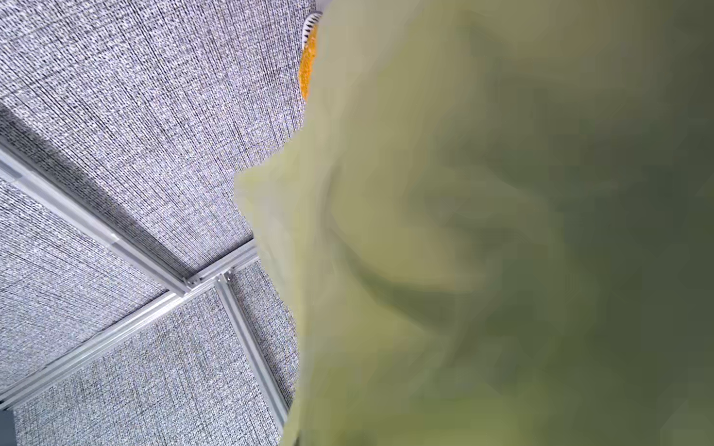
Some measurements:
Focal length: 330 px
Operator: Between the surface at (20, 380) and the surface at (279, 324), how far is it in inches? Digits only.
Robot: 25.1
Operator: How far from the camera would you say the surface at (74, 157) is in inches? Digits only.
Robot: 18.2
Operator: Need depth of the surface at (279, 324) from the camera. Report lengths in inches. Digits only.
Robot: 32.1
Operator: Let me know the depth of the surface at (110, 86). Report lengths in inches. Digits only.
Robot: 16.8
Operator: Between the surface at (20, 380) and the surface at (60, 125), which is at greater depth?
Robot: surface at (20, 380)
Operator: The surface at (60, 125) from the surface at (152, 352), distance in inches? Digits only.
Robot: 22.7
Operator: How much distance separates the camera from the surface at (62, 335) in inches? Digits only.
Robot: 27.7
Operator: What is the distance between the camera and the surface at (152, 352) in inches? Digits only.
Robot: 31.0
